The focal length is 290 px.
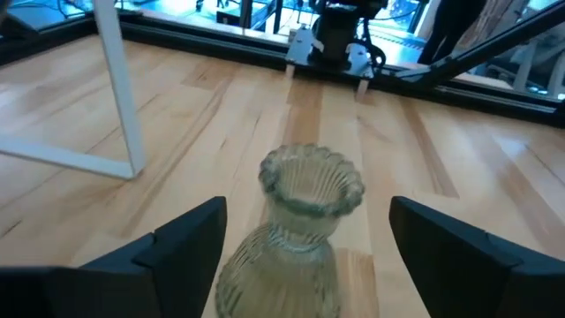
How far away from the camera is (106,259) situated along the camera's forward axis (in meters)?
0.061

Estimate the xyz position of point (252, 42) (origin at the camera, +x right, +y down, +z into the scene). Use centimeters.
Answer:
(-5.5, -20.4, 49.0)

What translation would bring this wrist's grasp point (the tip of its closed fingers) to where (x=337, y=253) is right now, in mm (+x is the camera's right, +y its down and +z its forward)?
(27, 45, 91)

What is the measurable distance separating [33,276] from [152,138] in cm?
25.8

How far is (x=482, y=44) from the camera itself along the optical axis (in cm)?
40.2

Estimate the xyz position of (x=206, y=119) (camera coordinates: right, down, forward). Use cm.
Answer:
(-8.5, -4.6, 31.1)

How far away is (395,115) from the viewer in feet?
1.274

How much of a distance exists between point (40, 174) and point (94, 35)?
34.4 cm

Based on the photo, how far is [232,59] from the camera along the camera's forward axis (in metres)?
0.454

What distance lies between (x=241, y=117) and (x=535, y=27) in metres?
0.399

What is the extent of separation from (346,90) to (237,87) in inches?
6.42

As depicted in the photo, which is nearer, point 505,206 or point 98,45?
point 505,206

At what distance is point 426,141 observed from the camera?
34.3 centimetres

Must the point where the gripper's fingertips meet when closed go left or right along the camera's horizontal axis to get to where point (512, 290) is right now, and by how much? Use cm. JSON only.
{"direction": "right", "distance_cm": 3.6}

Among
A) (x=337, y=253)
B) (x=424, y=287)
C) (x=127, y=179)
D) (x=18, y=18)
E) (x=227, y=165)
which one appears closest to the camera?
(x=424, y=287)

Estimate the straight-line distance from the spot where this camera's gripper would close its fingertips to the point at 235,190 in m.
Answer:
0.134

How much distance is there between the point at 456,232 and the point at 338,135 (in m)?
0.255

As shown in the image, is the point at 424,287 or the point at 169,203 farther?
the point at 169,203

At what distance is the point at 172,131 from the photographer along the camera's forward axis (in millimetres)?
284

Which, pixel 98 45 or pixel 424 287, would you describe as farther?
pixel 98 45

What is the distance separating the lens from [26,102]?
285 mm

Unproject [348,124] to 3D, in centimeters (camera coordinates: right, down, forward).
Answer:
(7.8, -4.6, 34.8)

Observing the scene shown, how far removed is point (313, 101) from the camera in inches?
15.18

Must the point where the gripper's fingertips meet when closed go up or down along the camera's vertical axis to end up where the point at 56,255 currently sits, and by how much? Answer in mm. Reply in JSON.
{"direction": "down", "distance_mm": 37}

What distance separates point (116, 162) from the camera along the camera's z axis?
23.6cm

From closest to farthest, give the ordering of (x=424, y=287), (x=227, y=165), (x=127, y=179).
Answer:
1. (x=424, y=287)
2. (x=127, y=179)
3. (x=227, y=165)

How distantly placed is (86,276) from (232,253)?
0.154 m
